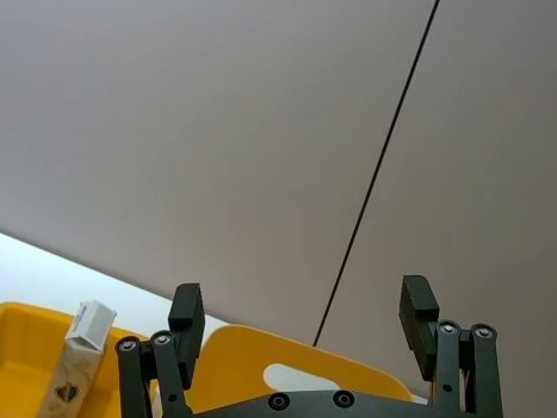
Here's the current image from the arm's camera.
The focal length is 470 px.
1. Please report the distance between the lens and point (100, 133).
approximately 62.7 cm
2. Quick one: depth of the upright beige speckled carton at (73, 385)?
approximately 40.6 cm
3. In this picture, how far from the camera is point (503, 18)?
approximately 46.8 cm
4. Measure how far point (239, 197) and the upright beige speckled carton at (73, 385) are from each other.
approximately 30.0 cm
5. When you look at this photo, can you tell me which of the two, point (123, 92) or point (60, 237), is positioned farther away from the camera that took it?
point (60, 237)
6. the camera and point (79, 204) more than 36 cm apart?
yes
